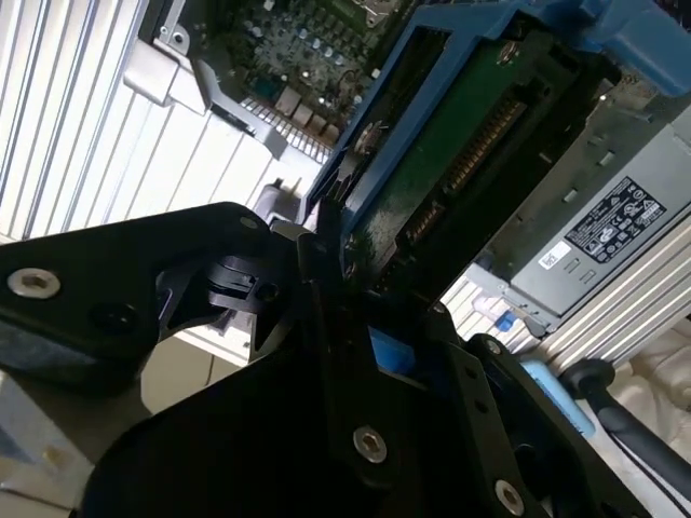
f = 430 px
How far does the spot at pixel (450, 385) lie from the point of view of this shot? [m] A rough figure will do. Roughly 0.09 m.
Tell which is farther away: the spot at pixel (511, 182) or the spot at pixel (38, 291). The spot at pixel (511, 182).
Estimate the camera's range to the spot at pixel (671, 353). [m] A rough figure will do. Roughly 0.79 m.
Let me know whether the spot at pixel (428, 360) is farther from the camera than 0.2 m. Nope.
